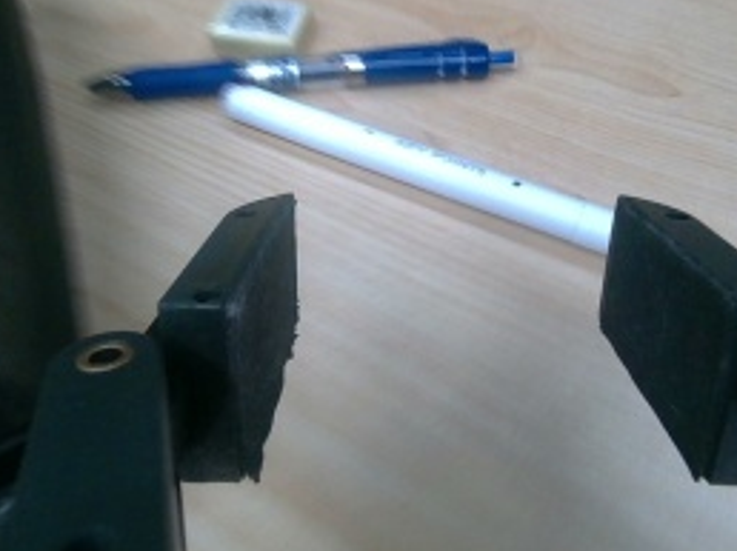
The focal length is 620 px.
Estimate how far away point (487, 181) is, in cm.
18.6
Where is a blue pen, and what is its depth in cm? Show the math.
Pixel: (461, 58)
Endpoints: (89, 83), (511, 56)
Apparent span = √((511 − 89)² + (83 − 56)²) = 423 px
True span ≈ 14.8 cm
Depth = focal length × true span ÷ apparent span = 620 × 14.8 ÷ 423 = 21.7 cm
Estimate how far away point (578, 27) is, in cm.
23.1
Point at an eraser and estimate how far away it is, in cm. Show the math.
Pixel: (258, 24)
Endpoints: (209, 27), (307, 27)
Apparent span = 307 − 209 = 98 px
True span ≈ 3.4 cm
Depth = focal length × true span ÷ apparent span = 620 × 3.4 ÷ 98 = 21.5 cm
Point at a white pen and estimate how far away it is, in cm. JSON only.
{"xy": [549, 209], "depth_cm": 18.1}
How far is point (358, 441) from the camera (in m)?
0.15
